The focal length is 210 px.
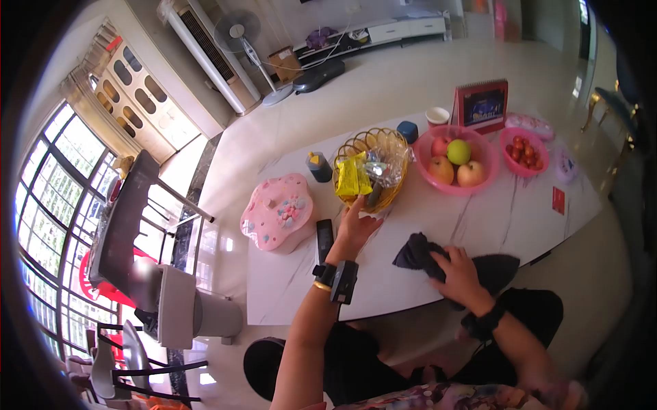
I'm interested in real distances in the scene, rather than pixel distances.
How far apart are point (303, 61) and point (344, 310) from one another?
2.53m

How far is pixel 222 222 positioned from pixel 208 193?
0.45 meters

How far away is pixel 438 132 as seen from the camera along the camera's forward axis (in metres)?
0.55

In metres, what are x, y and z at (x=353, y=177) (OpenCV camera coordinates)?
(0.038, -0.065, 0.494)

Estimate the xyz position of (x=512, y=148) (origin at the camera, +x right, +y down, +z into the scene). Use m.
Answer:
(0.506, -0.162, 0.430)

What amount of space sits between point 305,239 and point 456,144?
1.495ft

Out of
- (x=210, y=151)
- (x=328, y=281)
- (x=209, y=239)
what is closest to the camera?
(x=328, y=281)

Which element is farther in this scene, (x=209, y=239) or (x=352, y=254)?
(x=209, y=239)

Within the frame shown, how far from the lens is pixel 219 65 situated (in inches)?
61.17

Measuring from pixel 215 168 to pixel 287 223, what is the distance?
1729 mm

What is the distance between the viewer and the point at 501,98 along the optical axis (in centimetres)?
42.8

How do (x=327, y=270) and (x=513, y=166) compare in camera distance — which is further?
(x=513, y=166)

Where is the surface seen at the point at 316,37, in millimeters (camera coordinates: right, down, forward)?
(-222, -1833, 1755)

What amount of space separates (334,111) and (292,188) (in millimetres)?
1529

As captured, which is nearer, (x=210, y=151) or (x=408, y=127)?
(x=408, y=127)

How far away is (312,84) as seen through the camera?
178.1 cm

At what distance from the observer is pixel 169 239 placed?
4.594ft

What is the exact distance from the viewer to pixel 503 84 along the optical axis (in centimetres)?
39.5

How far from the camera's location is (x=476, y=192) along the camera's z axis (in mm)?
460

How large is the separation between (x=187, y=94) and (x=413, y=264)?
2.40 m

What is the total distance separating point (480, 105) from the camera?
453mm

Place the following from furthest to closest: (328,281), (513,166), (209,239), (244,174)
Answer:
(209,239)
(244,174)
(513,166)
(328,281)

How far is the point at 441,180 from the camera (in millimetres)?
466
